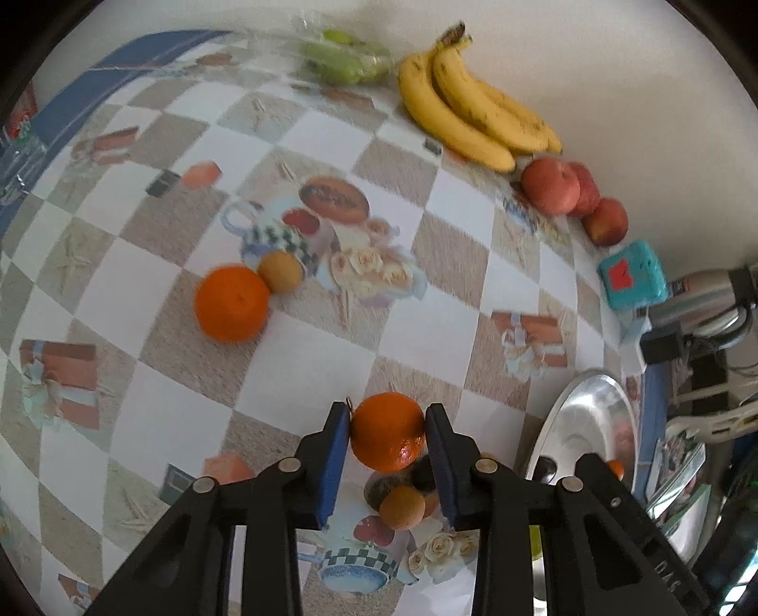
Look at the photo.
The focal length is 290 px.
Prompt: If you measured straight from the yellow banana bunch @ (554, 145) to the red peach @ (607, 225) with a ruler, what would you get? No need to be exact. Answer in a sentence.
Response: It comes to 14 cm.

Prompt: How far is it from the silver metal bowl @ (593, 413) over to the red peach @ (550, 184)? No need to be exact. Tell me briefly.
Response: Roughly 25 cm.

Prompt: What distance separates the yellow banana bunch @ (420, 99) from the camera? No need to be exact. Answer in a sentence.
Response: The camera is 22 cm from the yellow banana bunch @ (420, 99).

